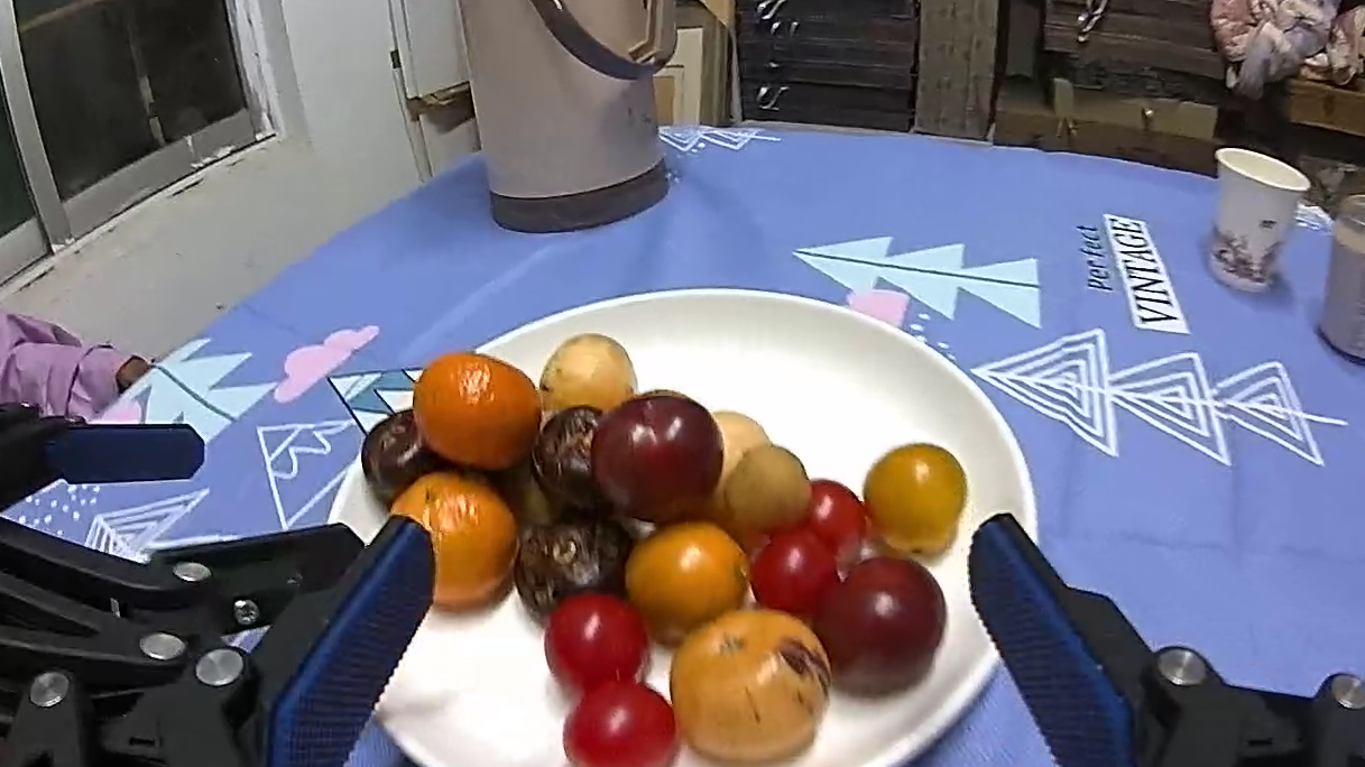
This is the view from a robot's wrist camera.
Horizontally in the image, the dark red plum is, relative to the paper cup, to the left.
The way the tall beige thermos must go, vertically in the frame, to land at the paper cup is down.
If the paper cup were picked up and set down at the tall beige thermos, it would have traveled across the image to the left.
